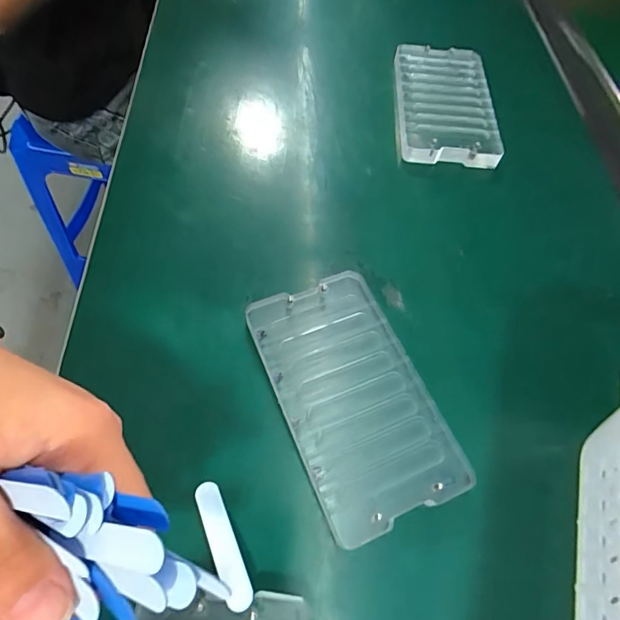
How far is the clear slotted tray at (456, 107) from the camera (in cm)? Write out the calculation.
Opposite edges: (452, 47), (452, 164)
Actual size ≈ 8.9 cm
Size in the image = 164 - 47 = 117 px
Focal length ≈ 420 px
Depth = focal length · actual size / size in the image = 420 · 8.9 / 117 = 31.9 cm
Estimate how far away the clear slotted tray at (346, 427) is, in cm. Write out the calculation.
Opposite edges: (281, 293), (385, 534)
Actual size ≈ 13.0 cm
Size in the image = √((385 - 281)² + (534 - 293)²) = 262 px
Depth = focal length · actual size / size in the image = 420 · 13.0 / 262 = 20.8 cm
